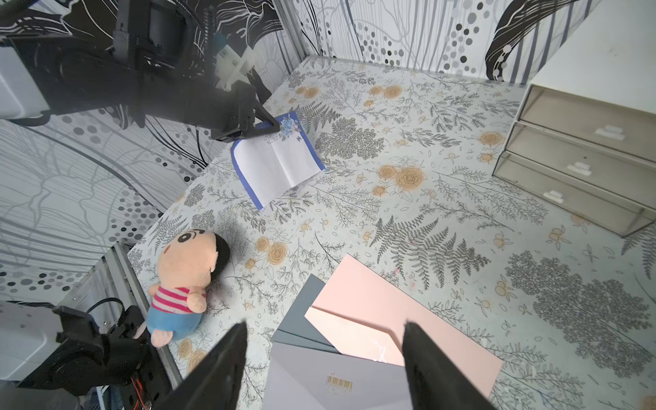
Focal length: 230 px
Question: Does the pink envelope near (360, 312) appear on the left or right relative to the tool tip?
Answer: right

Question: Along the approach direction, how far is the grey envelope near (313, 379) past the fingertips (centimetres)? A rough figure will do.
Answer: 11 centimetres

Question: The grey envelope near (313, 379) is on the left or the right of the end effector?
Answer: left

Question: At what distance from the camera does the pink envelope near (360, 312) appear (centimetres)? A rough figure will do.
Answer: 32 centimetres

Question: Please report the up or down distance, in the wrist camera image, between the gripper's pointing line and the grey envelope near (313, 379). (Unit: centimetres) A rough figure will do.
Answer: 24 centimetres down

